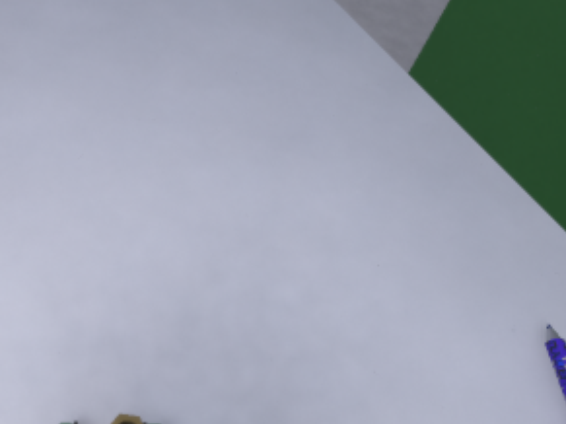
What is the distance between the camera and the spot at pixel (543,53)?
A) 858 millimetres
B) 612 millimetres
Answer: B)
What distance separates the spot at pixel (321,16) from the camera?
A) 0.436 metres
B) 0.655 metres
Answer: A)
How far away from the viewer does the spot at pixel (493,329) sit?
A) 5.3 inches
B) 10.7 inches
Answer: B)
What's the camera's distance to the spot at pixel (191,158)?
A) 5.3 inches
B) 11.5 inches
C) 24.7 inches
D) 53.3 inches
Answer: B)
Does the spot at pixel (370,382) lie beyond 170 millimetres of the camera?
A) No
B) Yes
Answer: B)
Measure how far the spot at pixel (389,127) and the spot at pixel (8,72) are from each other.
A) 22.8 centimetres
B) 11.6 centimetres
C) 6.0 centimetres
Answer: A)
